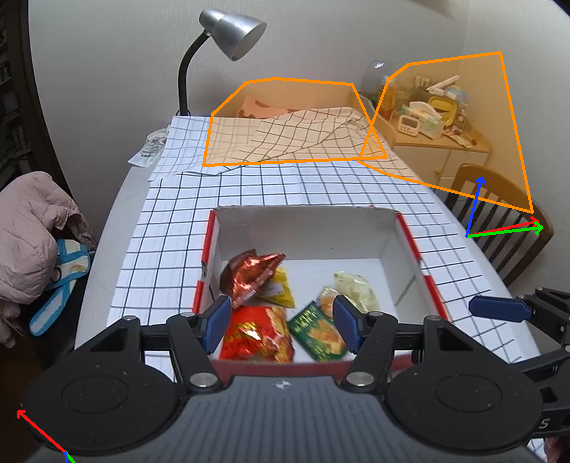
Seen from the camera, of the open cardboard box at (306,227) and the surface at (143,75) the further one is the surface at (143,75).
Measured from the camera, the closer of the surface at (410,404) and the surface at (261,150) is the surface at (410,404).
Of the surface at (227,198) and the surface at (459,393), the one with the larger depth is the surface at (227,198).
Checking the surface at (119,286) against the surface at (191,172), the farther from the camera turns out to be the surface at (191,172).
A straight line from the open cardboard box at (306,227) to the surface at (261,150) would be 37.6 centimetres long.
